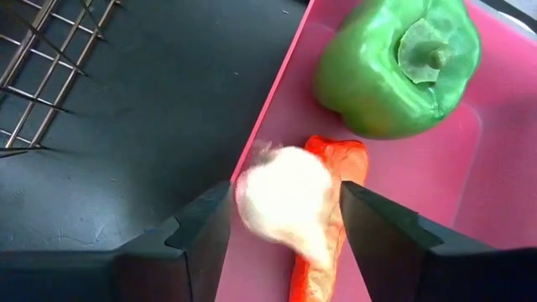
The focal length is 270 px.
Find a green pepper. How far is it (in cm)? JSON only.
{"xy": [401, 55], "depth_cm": 12.7}
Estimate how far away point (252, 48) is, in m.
0.193
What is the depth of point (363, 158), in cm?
16.2
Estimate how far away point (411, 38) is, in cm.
12.6
